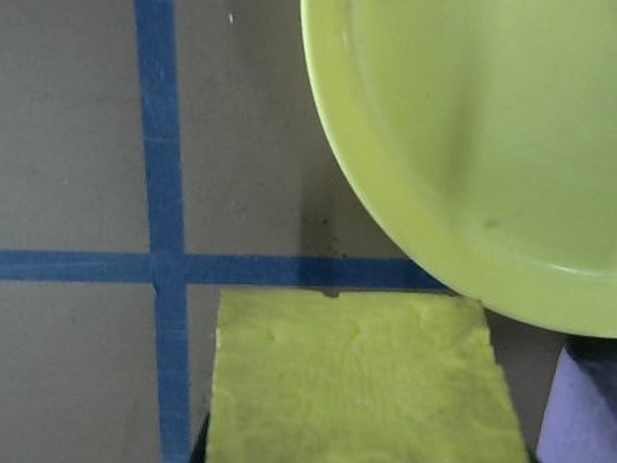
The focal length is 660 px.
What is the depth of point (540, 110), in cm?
17.6
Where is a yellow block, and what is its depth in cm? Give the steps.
Pixel: (363, 423)
Endpoints: (212, 414), (513, 414)
Apparent span = 513 − 212 = 301 px
Physical span ≈ 5.8 cm
Distance = focal length × physical span / apparent span = 660 × 5.8 / 301 = 12.7 cm
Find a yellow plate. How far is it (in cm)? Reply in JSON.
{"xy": [529, 25], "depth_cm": 16.7}
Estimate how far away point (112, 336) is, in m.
0.20
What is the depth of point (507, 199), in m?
0.18
